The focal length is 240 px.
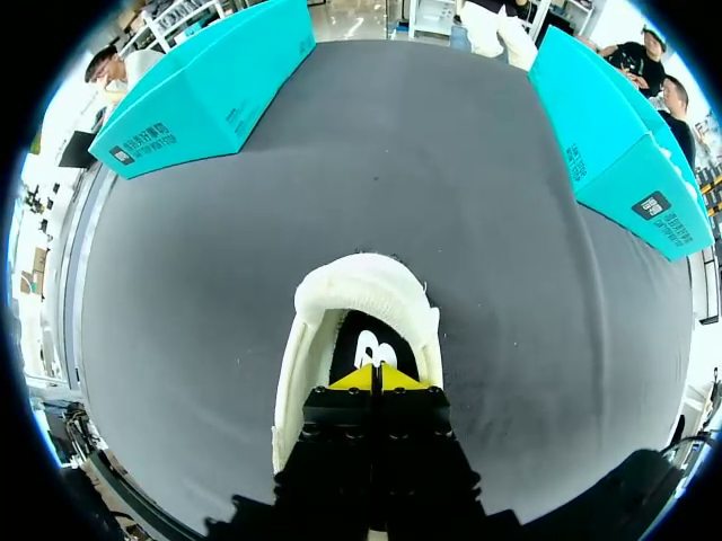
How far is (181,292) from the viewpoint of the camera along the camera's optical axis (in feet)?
0.62

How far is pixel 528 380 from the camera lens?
16.5cm

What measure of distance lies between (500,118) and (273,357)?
0.36 m

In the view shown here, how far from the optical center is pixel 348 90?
0.23m

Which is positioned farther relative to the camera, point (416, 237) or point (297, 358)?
point (416, 237)

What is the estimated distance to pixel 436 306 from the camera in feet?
0.59

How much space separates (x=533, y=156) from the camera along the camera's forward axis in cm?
20.9

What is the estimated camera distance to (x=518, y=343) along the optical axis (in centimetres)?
17.2

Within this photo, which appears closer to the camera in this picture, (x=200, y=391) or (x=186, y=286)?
(x=200, y=391)

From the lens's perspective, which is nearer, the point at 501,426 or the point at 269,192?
the point at 501,426

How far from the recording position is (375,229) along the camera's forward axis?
195 millimetres

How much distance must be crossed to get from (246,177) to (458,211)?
0.22 metres

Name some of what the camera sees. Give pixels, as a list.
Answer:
- black insole (368, 336)

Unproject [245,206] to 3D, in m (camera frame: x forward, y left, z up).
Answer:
(0.204, 0.134, 0.071)

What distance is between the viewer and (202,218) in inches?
8.06

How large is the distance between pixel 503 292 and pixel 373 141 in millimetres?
190

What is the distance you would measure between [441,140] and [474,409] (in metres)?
0.26

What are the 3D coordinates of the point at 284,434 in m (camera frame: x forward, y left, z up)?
(0.087, 0.044, -0.074)
